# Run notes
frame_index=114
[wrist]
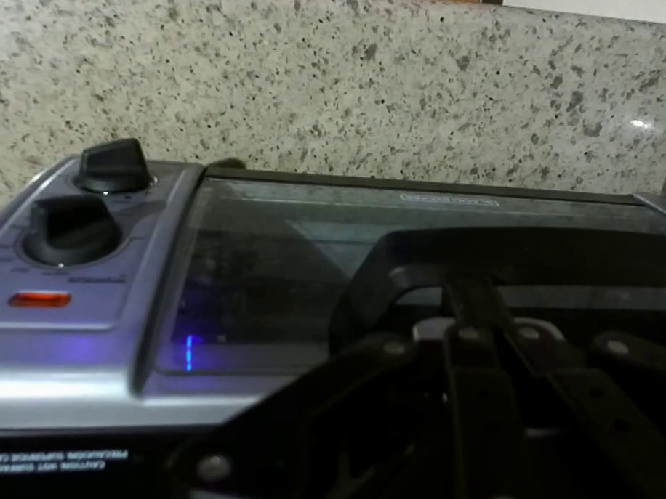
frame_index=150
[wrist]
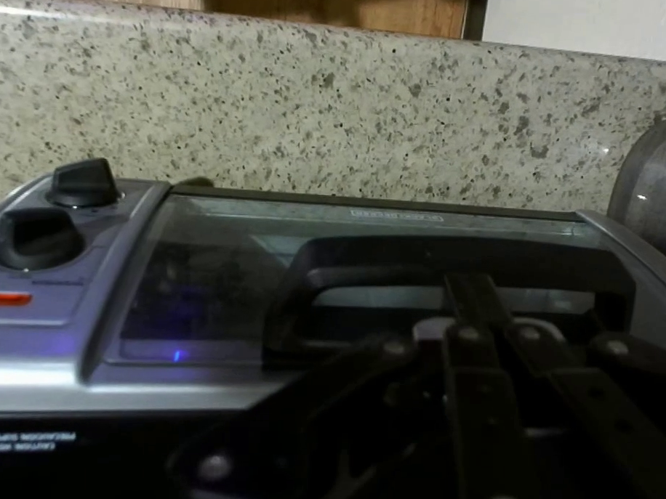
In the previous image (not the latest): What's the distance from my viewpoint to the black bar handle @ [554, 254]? About 17.5cm.
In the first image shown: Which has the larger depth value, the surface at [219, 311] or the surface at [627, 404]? The surface at [219, 311].
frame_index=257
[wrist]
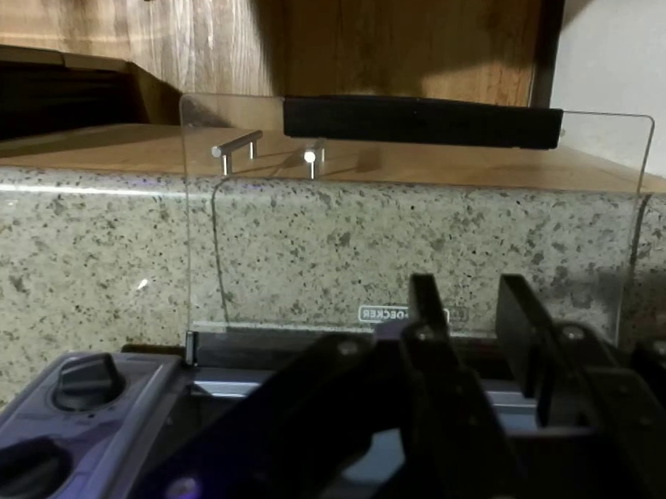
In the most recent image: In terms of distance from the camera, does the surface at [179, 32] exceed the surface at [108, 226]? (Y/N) Y.
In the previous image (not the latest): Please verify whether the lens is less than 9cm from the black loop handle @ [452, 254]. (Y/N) N.
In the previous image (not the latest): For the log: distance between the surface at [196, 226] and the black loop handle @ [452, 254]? About 16.2cm.
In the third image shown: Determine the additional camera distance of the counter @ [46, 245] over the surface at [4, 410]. About 8.6cm.
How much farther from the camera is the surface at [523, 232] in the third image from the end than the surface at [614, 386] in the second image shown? 8.4cm.
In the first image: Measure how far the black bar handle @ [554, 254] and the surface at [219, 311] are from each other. About 12.8cm.
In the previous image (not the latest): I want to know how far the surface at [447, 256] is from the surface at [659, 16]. About 56.3cm.
